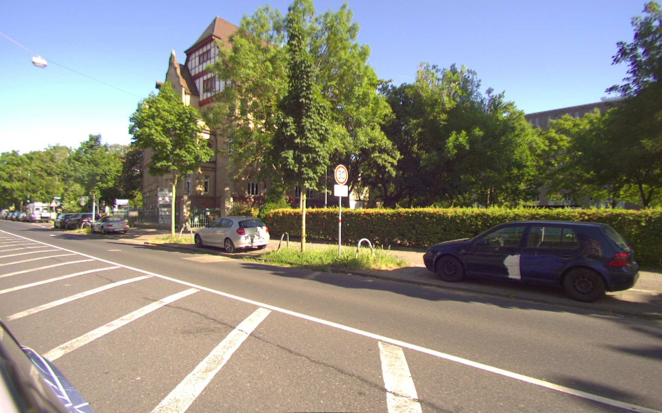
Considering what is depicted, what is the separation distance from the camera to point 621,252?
19.5ft

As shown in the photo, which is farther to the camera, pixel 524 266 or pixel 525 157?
pixel 525 157

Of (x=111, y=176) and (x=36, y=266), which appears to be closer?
(x=36, y=266)

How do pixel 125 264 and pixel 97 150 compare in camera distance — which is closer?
pixel 125 264

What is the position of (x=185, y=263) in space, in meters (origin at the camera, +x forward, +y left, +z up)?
(11.01, 4.50, -1.80)

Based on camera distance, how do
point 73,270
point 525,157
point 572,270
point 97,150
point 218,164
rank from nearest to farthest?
point 572,270, point 73,270, point 97,150, point 218,164, point 525,157

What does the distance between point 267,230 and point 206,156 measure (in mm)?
7426

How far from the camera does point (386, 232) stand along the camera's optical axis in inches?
569

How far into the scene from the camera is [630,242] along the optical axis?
20.2 feet

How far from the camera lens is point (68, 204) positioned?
5794 centimetres

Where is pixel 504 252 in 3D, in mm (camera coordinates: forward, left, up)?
(7154, -3709, -961)

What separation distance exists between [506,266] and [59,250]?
52.5 feet

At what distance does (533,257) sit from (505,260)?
511 mm

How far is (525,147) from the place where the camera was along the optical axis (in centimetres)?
4248

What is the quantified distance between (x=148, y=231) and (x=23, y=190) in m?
50.9

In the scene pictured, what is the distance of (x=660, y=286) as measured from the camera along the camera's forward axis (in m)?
7.10

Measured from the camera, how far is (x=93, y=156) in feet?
86.6

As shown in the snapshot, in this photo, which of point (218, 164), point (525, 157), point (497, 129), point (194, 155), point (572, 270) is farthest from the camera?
point (525, 157)

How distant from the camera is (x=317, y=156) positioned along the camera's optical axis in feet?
36.9

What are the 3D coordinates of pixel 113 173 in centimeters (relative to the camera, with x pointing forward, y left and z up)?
(2816, 1734, 254)

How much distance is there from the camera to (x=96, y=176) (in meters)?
27.1

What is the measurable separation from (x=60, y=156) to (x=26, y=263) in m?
74.4

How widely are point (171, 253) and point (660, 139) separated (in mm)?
22416
